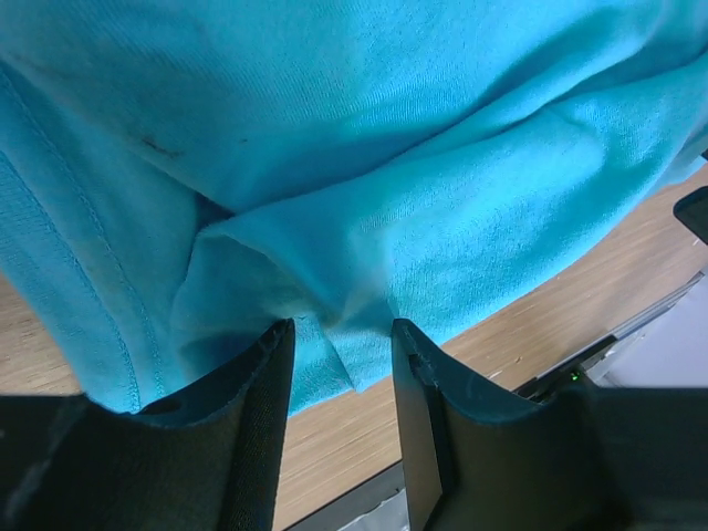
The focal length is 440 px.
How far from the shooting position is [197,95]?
0.07m

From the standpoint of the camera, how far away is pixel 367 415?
27.6 cm

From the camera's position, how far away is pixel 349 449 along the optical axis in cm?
30.6

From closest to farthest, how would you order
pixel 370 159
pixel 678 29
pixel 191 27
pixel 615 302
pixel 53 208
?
pixel 191 27 → pixel 53 208 → pixel 370 159 → pixel 678 29 → pixel 615 302

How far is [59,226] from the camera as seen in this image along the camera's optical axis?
84 millimetres

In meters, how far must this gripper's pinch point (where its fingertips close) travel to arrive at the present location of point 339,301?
0.03

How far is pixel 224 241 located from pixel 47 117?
4.3 cm

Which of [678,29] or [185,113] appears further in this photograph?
[678,29]

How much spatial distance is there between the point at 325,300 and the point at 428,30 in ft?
0.23

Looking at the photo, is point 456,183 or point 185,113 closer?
point 185,113

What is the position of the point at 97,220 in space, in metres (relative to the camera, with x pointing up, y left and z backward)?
(0.010, 0.052, -0.087)

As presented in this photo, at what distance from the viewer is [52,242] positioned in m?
0.09

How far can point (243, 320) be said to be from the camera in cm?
12.1

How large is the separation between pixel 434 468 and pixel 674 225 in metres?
0.39

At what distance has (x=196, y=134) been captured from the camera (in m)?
0.08

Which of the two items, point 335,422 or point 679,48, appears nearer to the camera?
point 679,48

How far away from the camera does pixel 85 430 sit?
3.5 cm

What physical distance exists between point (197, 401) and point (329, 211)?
52mm

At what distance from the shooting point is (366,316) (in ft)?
0.47

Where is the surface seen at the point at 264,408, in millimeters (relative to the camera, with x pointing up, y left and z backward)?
(-29, 19, -90)

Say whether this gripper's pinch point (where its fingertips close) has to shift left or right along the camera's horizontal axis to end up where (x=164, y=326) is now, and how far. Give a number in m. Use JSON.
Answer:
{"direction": "left", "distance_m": 0.048}

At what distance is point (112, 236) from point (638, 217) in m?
0.32

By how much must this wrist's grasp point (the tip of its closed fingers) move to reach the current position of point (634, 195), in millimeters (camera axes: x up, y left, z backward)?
(44, -102, -2)

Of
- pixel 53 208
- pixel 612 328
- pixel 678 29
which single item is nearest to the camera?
pixel 53 208

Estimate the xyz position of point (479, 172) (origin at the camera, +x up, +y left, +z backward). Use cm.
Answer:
(2.7, -3.4, -12.0)

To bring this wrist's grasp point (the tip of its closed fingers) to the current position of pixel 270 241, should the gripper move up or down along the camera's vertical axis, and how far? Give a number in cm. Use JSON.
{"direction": "up", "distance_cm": 2.4}

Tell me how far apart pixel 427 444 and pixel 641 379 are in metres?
0.89
